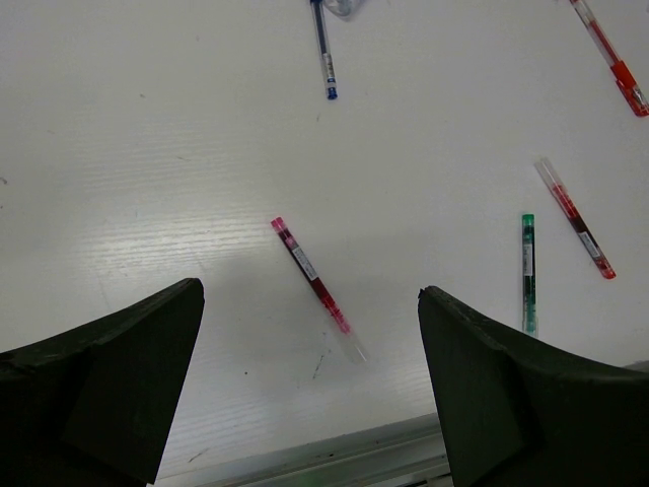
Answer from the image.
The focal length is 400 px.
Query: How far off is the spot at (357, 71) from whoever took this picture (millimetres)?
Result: It's 348 millimetres away.
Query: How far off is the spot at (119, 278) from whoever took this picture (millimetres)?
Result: It's 300 millimetres away.
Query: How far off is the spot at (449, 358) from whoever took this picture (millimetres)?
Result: It's 112 millimetres away.
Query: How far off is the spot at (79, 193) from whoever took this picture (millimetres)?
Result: It's 296 millimetres away.
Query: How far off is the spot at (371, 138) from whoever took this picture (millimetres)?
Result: It's 349 millimetres away.
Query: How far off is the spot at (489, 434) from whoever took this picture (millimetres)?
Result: It's 85 millimetres away.
